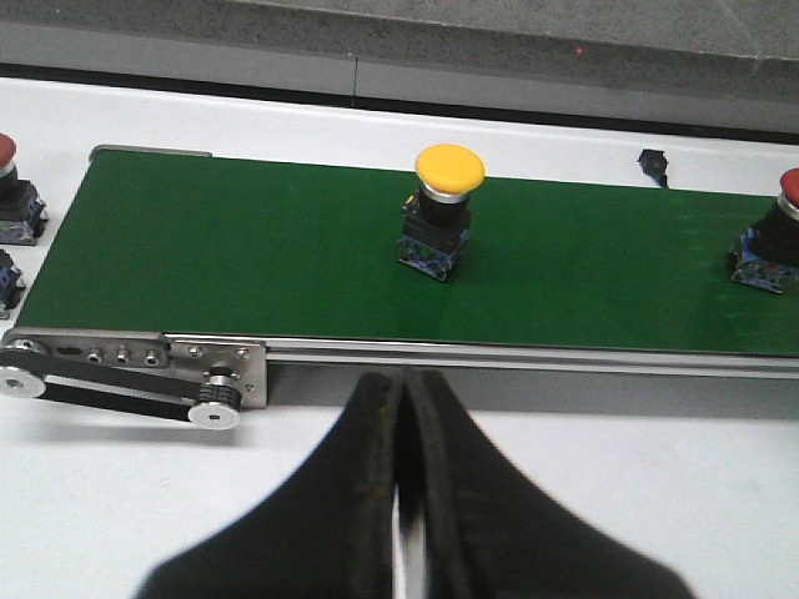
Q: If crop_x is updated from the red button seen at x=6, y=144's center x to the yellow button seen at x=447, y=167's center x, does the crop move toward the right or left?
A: right
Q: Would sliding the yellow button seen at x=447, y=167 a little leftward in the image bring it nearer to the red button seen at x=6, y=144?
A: yes
